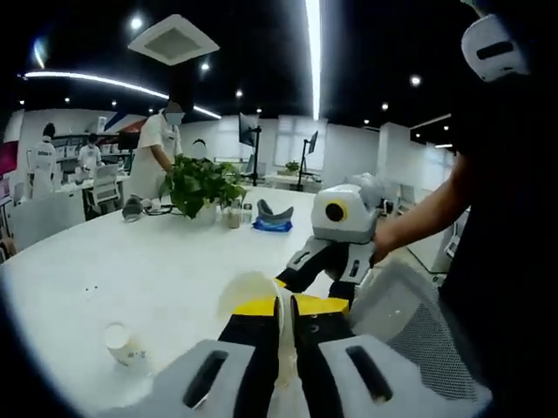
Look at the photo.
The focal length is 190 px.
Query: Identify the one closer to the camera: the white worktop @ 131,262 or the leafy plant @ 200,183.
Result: white worktop
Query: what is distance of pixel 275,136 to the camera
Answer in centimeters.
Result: 564
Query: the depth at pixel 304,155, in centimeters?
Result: 312
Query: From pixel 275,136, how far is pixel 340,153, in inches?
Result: 84
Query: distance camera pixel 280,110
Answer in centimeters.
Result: 522
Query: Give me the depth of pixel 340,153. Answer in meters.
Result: 5.40
